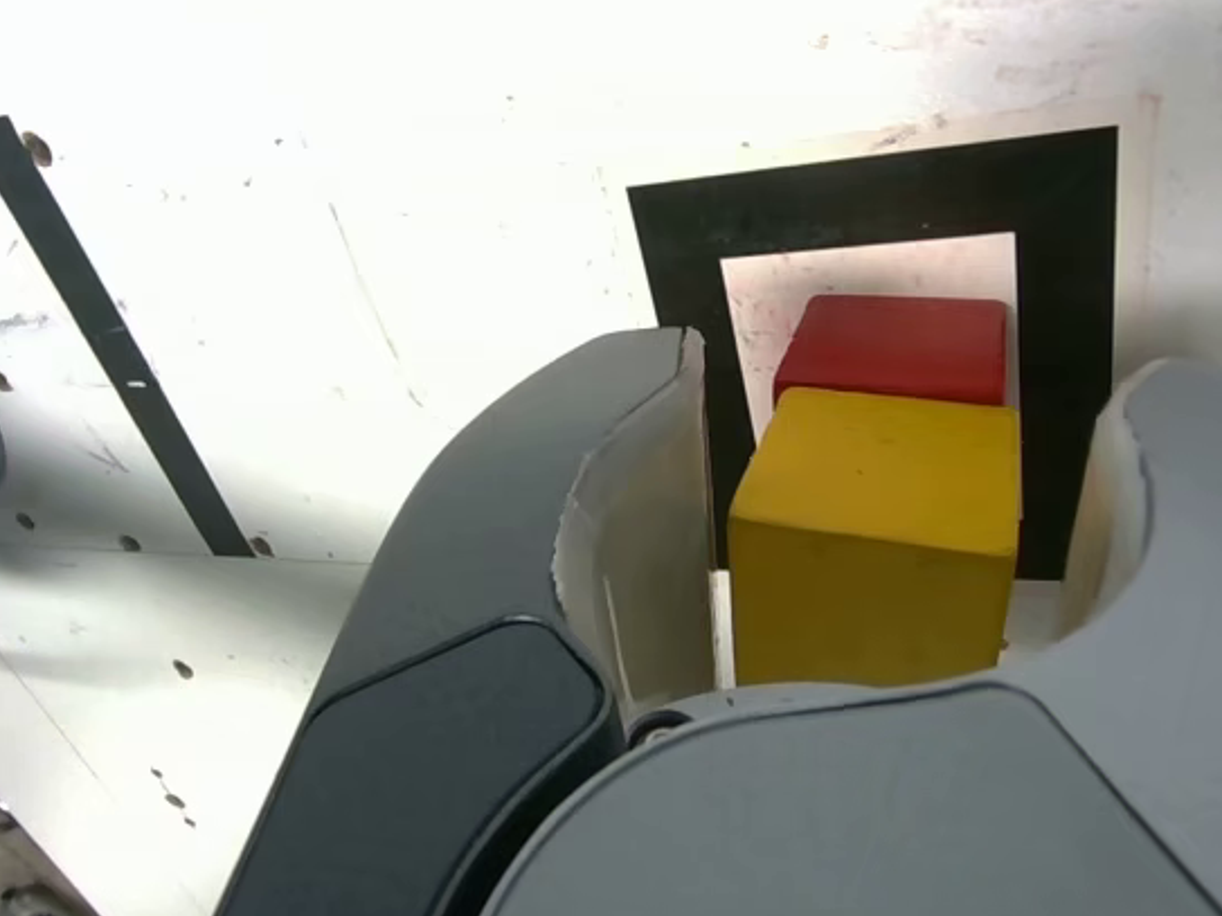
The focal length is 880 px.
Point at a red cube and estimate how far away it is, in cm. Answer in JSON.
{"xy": [887, 345], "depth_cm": 16.6}
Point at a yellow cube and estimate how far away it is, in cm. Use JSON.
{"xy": [876, 503], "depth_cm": 12.9}
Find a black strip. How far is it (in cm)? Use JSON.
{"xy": [122, 361], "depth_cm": 27.0}
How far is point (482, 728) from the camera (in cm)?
6.6
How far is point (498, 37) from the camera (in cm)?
18.3
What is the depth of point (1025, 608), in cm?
21.8
